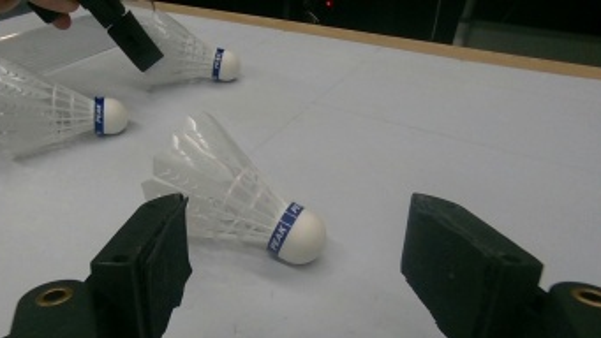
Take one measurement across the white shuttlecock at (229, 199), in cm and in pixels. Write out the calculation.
Real span ≈ 7.6 cm
Edge pixels: (170, 149), (304, 263)
Span in pixels = √((304 - 170)² + (263 - 149)²) = 176 px
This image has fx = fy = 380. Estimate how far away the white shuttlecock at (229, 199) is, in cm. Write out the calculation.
Depth = focal length × real span / span in pixels = 380 × 7.6 / 176 = 16.4 cm
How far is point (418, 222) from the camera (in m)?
0.094
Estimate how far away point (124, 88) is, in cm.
34.0
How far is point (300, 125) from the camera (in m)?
0.278
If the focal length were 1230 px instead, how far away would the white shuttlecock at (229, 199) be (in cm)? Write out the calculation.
Depth = focal length × real span / span in pixels = 1230 × 7.6 / 176 = 53.1 cm
